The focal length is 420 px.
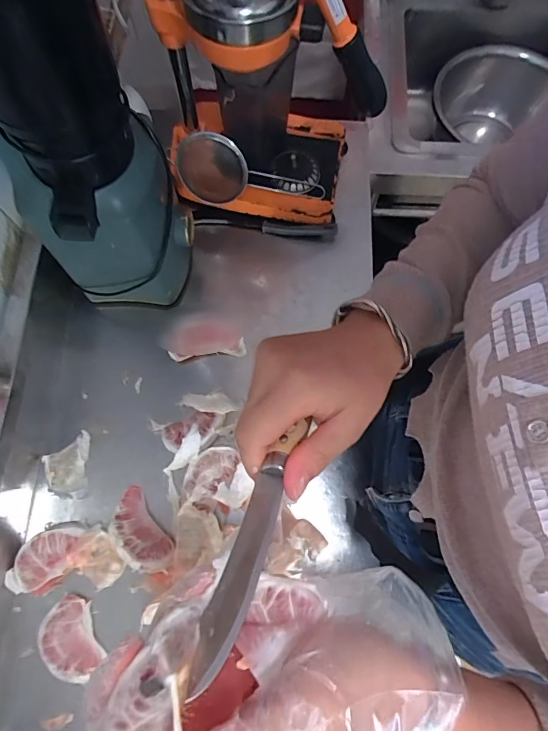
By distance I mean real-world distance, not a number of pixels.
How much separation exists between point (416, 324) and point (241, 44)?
0.352 metres

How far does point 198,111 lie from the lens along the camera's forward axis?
2.099ft

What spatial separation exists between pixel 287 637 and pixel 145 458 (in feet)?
1.307

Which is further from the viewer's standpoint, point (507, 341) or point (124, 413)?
point (124, 413)

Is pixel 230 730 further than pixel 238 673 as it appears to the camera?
No

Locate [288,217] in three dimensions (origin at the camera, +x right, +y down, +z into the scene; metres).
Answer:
(0.021, -0.218, 0.622)

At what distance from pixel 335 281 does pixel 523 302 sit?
0.434m

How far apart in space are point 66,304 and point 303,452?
1.627ft

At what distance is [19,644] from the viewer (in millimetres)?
474

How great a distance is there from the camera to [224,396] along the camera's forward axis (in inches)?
21.25

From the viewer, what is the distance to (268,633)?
0.179m

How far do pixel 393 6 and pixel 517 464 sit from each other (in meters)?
0.972

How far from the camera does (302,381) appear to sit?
0.228 metres

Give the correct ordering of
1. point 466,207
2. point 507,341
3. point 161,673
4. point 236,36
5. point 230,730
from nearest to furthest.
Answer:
point 230,730 < point 161,673 < point 507,341 < point 466,207 < point 236,36

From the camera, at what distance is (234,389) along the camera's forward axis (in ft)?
1.847

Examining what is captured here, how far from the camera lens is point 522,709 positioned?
216 millimetres

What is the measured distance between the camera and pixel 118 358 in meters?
0.579

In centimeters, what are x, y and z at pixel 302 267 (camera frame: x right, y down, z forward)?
(4.3, -14.7, 63.8)

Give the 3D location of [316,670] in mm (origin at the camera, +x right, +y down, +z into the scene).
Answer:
(16, 114, 159)

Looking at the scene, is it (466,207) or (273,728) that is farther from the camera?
(466,207)

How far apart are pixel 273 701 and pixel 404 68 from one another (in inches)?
38.35

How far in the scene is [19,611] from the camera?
48.0 centimetres

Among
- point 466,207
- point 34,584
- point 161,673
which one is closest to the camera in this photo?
point 161,673
